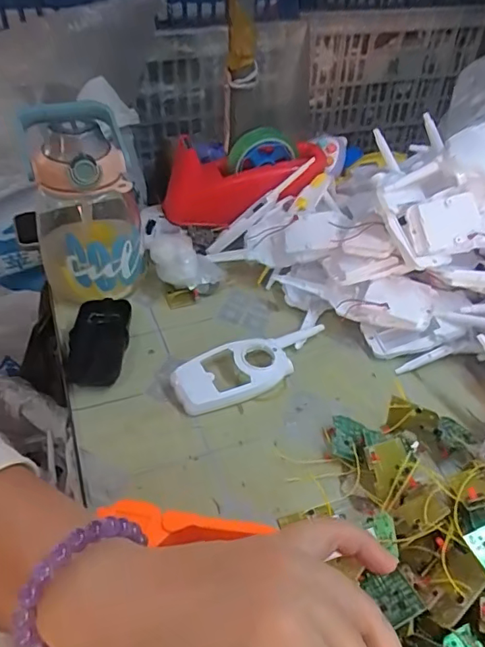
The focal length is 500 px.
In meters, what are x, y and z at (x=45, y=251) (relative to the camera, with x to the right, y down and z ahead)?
(-0.221, -0.081, 0.565)

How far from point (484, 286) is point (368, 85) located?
3.232 feet

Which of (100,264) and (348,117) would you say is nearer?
(100,264)

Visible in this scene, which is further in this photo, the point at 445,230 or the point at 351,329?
the point at 351,329

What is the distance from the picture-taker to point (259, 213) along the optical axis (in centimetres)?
59.9

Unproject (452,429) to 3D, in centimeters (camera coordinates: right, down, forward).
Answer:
(17.6, 8.9, 42.4)

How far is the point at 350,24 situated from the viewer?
1.14 metres

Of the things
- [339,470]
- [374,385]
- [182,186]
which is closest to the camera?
[339,470]

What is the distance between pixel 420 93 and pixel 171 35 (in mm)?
735

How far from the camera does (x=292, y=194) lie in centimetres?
60.9

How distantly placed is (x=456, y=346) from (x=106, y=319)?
354mm

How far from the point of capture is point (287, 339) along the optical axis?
50.3 centimetres

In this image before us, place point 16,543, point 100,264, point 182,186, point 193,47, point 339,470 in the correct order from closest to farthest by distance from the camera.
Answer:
point 16,543, point 339,470, point 100,264, point 182,186, point 193,47

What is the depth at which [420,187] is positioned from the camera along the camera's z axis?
1.623ft

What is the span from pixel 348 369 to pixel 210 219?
0.28m

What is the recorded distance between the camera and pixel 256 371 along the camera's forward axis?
463 mm

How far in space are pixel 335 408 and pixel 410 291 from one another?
0.476 ft

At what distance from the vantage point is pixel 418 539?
326 millimetres

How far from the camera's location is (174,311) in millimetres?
562

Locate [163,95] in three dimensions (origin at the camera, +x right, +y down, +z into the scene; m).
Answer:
(-0.160, -0.461, 1.018)

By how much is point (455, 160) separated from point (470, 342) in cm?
17.6

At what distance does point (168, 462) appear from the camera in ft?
1.33
